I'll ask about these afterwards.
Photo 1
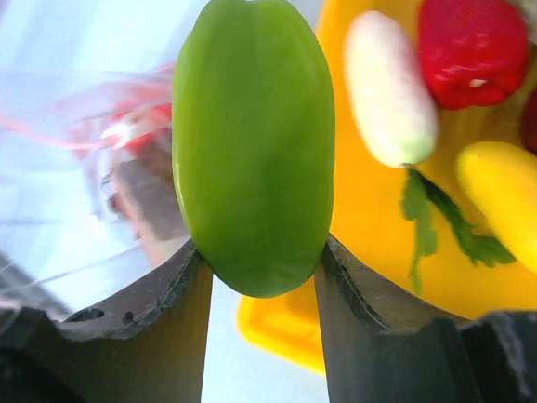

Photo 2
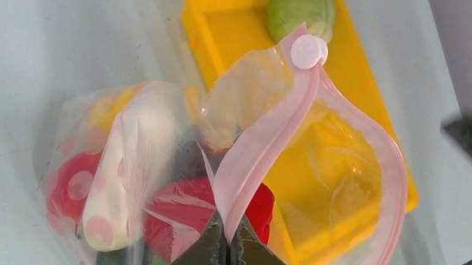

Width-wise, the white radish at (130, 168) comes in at 2.1 in.
